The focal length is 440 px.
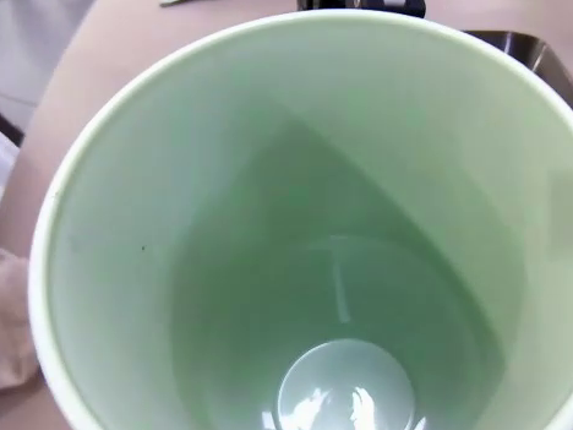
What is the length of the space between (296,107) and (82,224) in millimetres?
61

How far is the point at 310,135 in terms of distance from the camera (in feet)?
0.395

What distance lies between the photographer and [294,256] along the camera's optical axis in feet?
0.480

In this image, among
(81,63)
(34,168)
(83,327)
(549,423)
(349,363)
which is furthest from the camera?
(81,63)

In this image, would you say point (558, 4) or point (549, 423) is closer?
point (549, 423)

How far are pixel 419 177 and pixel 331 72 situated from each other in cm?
3.7

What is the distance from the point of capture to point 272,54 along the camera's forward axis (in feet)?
0.347

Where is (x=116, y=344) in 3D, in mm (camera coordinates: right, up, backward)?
(-38, -29, -92)

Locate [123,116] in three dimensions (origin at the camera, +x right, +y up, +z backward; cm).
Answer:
(-3.7, 2.2, -9.5)

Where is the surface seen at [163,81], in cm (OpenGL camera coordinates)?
(-2.9, 3.1, -9.9)

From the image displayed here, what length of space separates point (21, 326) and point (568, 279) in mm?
273

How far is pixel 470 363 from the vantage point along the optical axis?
12.5cm

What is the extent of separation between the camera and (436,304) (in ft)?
0.455

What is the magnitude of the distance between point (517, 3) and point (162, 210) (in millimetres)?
424

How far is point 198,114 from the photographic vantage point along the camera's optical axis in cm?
10.8

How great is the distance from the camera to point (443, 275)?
0.430ft

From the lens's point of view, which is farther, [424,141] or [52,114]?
[52,114]

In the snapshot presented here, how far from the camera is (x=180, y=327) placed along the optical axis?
0.390 ft

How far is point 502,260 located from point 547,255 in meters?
0.019

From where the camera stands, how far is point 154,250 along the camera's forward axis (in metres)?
0.111

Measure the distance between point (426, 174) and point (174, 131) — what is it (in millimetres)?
67

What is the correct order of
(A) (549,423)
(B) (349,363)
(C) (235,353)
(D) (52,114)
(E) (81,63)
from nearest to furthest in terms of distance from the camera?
(A) (549,423), (C) (235,353), (B) (349,363), (D) (52,114), (E) (81,63)
